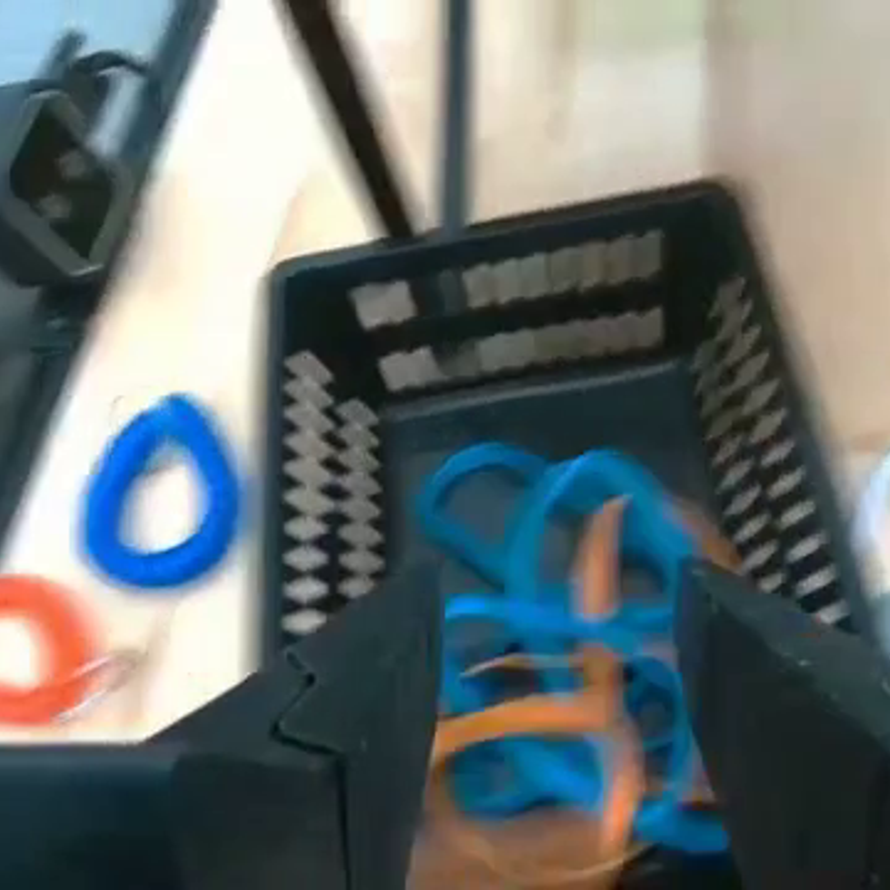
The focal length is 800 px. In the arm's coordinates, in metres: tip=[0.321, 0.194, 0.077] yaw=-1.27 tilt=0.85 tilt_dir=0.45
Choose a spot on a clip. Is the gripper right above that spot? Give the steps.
Clip: pixel (584, 574)
Going straight down, the gripper lands at: (601, 680)
Error right in the image ≈ -0.002 m
Error up in the image ≈ 0.023 m
Image right, in the arm's axes = (cos(yaw), sin(yaw)) = (cos(-1.27), sin(-1.27)) = (0.296, -0.955)
Image up, in the arm's axes = (-sin(yaw), cos(yaw)) = (0.955, 0.296)
Move = error right × image right + error up × image up = -0.002 × (0.296, -0.955) + 0.023 × (0.955, 0.296) = (0.021, 0.009) m
Target = tip + move = (0.321, 0.194) + (0.021, 0.009) = (0.342, 0.203) m
Length of the move = √(0.021² + 0.009²) = 0.023 m
Lined up (within 0.02 m)? 0.023 ≥ 0.02, so no
